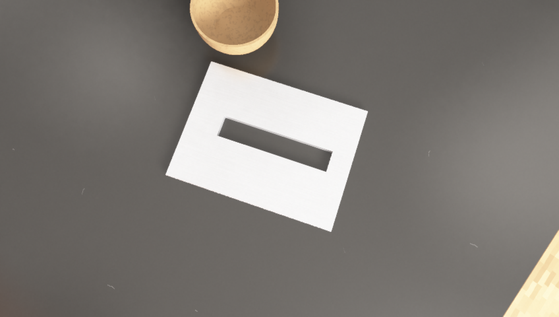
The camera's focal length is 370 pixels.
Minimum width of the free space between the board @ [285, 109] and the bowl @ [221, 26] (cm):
1.6 centimetres
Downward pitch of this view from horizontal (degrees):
79°
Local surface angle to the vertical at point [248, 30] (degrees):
90°
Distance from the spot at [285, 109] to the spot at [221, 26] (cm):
14.7 centimetres
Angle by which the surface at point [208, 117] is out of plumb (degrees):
90°
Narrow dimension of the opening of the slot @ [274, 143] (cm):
2.8 centimetres
